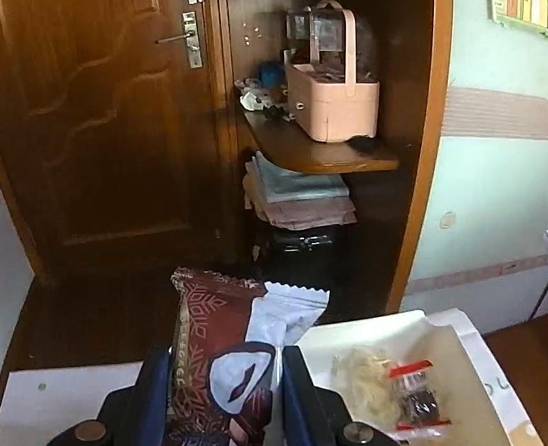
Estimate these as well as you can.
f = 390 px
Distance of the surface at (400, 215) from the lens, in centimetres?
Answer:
~90.6 centimetres.
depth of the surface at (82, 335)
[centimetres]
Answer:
~128.4 centimetres.
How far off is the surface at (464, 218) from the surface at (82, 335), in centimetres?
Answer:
~132.6 centimetres.
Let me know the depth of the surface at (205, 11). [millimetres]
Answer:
~1102 millimetres.
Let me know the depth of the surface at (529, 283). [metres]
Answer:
~1.201 metres.
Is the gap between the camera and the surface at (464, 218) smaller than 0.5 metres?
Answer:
No.
